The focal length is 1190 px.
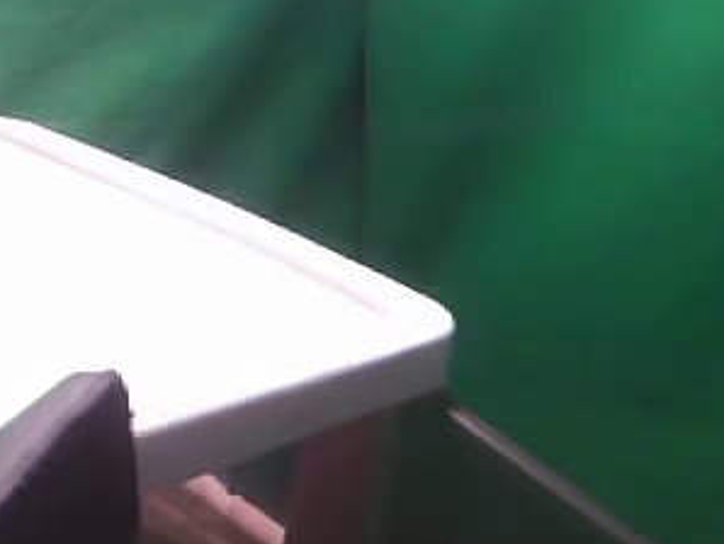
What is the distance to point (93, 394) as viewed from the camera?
0.350 feet

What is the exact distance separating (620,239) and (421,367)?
11.45 inches

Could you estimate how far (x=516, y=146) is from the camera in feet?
2.003

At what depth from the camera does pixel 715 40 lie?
0.516 meters

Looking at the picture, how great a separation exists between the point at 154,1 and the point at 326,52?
127 millimetres

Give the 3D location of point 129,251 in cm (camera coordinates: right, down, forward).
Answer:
(-6.5, -0.6, 34.9)

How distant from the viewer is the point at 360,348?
0.925 ft

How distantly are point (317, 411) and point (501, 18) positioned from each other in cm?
38.4

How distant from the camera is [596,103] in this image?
56.7 cm

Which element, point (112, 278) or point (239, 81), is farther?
point (239, 81)

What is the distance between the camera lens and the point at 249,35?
63.3cm

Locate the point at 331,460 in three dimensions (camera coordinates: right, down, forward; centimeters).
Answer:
(-0.8, 5.2, 34.1)

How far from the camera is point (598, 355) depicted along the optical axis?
0.578 metres

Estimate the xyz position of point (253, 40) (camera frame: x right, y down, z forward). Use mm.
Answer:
(-58, -124, 638)

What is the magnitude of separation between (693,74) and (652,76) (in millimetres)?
22

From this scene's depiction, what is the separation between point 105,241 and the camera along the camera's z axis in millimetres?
354

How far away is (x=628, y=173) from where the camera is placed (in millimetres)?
557

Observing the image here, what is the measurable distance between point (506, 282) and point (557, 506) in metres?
0.299

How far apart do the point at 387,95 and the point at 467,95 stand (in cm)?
7.0

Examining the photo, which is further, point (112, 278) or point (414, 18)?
point (414, 18)
